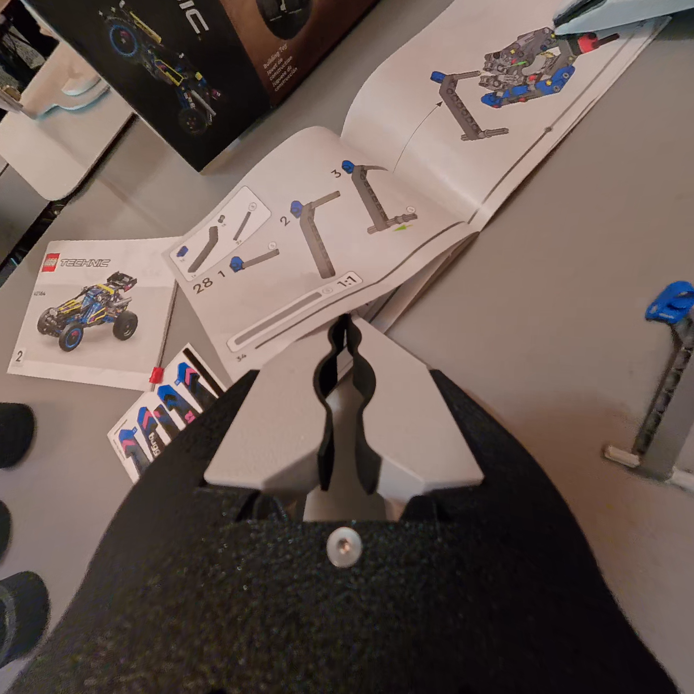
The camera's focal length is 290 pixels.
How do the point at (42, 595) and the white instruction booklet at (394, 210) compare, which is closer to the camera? white instruction booklet at (394, 210)
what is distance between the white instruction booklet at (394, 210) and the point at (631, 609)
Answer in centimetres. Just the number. 18.3
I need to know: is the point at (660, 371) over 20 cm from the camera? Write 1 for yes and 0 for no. 0
